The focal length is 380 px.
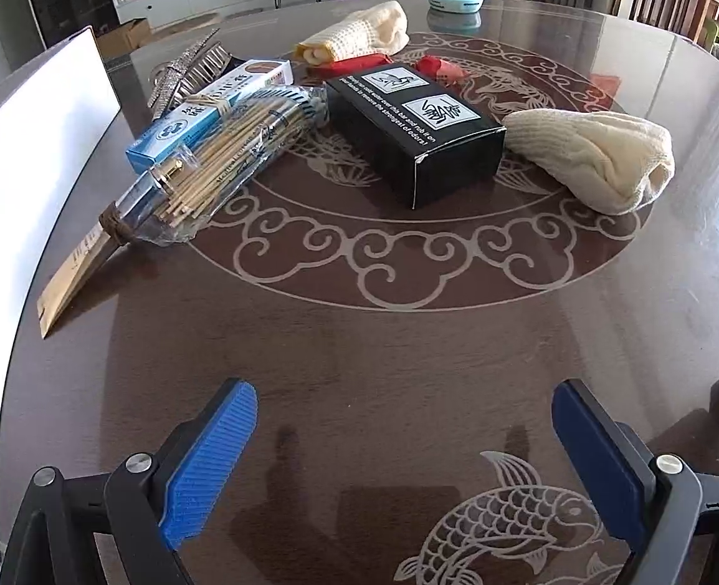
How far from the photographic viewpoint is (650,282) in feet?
0.504

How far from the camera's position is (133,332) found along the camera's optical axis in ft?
0.544

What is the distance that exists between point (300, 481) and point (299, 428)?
2.0 cm

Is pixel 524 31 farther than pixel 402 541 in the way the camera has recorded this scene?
Yes

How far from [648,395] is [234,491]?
0.563 ft

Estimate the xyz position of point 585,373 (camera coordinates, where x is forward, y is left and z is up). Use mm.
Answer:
(135, -92, -35)

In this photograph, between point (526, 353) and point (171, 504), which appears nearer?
point (171, 504)

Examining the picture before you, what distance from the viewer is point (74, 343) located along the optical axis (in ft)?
0.541

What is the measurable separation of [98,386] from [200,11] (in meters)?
3.039

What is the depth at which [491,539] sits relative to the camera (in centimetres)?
10.7

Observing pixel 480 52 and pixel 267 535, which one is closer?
pixel 267 535

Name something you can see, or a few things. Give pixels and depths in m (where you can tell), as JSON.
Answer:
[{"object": "round dark-brown glossy table", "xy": [410, 343], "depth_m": 0.152}, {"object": "rolled cream knitted cloth", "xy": [594, 156], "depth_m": 0.153}, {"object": "long blue-and-white carton", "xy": [205, 112], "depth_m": 0.227}, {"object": "tall white flat-sided container", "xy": [18, 156]}]

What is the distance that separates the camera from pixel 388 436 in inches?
5.21

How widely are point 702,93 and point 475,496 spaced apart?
0.521 metres

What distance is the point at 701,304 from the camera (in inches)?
5.60

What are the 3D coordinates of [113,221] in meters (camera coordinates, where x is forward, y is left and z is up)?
(0.173, 0.134, 0.036)

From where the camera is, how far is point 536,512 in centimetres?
10.9

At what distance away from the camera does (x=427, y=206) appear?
192mm
